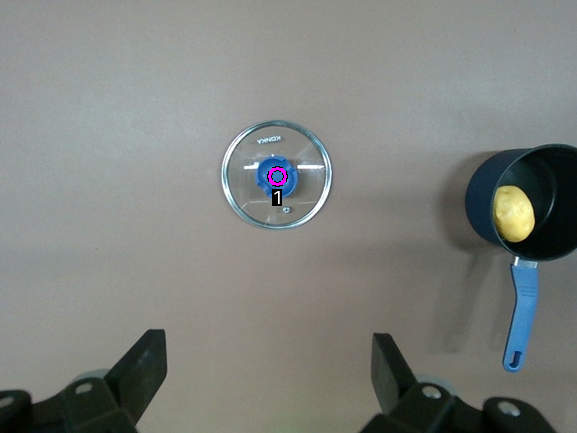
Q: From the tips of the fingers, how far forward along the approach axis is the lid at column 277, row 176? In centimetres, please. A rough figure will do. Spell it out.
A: Thirty-five centimetres.
